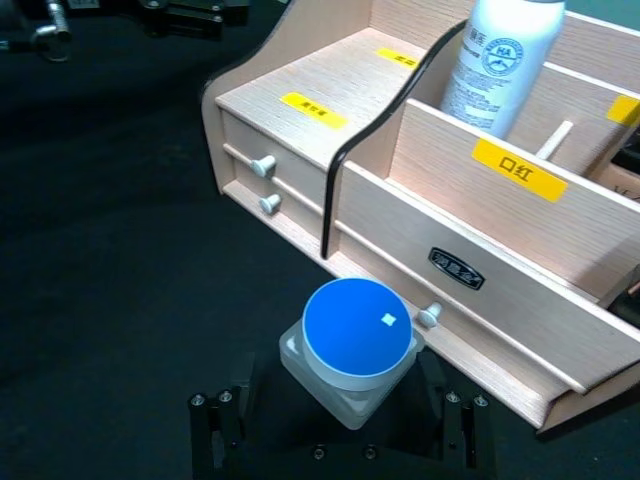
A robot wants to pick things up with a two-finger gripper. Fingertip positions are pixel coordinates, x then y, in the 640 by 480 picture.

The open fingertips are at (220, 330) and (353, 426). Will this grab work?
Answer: No

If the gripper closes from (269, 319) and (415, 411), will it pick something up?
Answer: Yes

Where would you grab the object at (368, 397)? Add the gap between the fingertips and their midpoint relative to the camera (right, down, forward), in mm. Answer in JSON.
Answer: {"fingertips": [[298, 304], [413, 398]], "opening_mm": 80, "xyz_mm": [19, 59, 214]}

